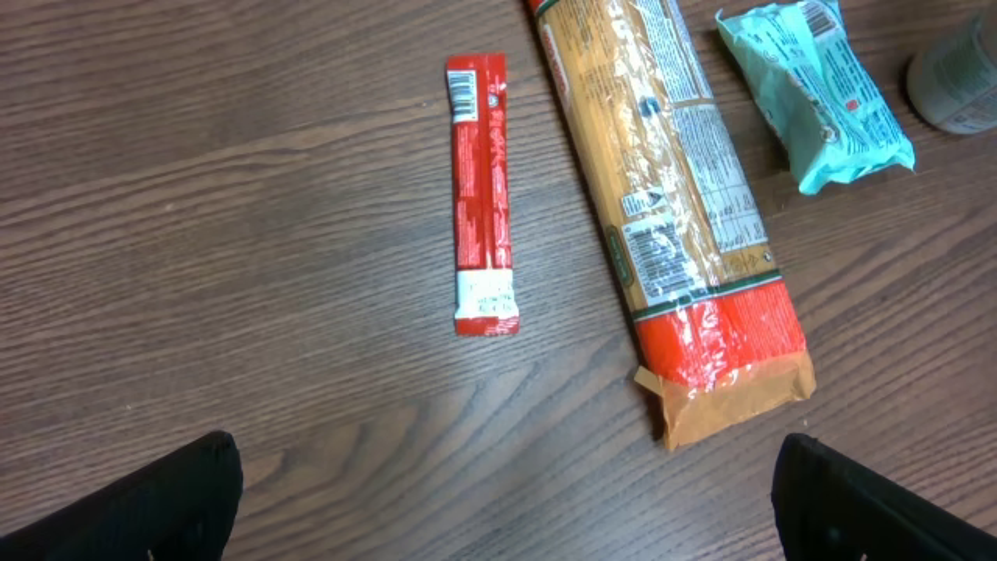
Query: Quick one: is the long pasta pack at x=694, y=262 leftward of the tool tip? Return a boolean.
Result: False
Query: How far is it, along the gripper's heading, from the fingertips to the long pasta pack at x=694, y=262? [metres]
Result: 0.165
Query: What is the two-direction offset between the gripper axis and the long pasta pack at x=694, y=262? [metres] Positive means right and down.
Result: (0.099, 0.032)
